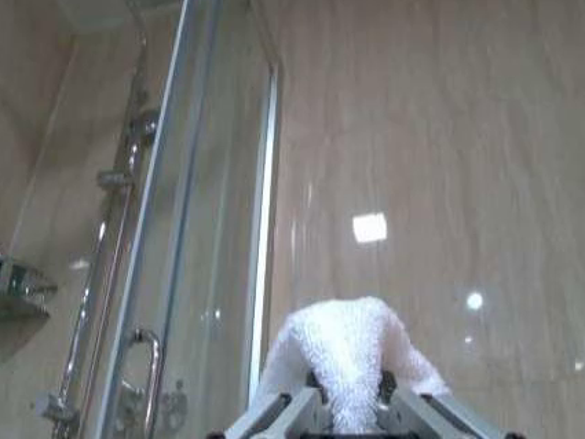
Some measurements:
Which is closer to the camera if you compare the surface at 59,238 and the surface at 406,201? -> The surface at 406,201
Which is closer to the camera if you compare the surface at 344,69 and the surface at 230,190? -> The surface at 230,190
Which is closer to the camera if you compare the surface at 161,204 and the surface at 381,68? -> The surface at 161,204
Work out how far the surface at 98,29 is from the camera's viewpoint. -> Roughly 183 centimeters
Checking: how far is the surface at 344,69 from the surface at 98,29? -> Roughly 103 centimeters
